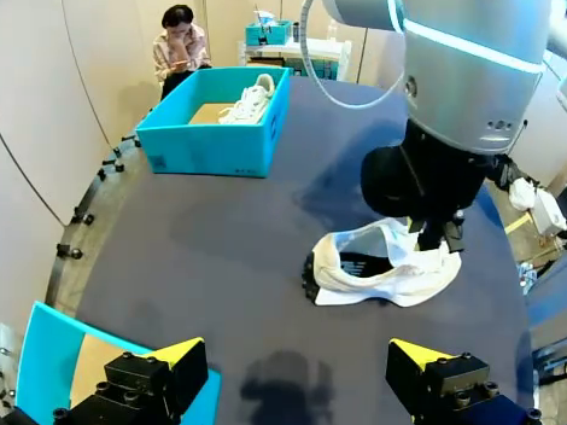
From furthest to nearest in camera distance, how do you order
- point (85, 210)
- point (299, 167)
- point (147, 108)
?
point (147, 108), point (85, 210), point (299, 167)

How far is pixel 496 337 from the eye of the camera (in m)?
0.326

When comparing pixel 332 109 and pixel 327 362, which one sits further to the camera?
pixel 332 109

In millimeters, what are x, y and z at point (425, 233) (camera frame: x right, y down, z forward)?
(169, 21, 271)

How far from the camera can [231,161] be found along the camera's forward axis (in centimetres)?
54.3

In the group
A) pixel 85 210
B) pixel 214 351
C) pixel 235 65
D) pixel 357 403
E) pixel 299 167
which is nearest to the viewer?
pixel 357 403

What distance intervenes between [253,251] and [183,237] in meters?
0.146

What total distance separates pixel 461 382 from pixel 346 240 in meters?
0.325

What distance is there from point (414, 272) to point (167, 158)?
56.1 cm

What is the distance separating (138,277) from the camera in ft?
1.371

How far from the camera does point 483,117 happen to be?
11.1cm

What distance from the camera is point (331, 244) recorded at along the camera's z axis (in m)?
0.337

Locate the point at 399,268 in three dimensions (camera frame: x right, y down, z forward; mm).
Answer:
(163, 76, 325)

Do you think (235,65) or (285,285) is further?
(235,65)

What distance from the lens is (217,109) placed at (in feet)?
2.581

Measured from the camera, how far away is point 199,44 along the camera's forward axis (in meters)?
1.490

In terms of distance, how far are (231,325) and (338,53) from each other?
1780mm

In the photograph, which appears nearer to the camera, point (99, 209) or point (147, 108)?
point (99, 209)

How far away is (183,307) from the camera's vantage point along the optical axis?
0.385 meters

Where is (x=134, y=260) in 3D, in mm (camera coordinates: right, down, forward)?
(-299, 85, 442)

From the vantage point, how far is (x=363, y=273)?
382 mm

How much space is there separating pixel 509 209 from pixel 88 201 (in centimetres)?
358.7
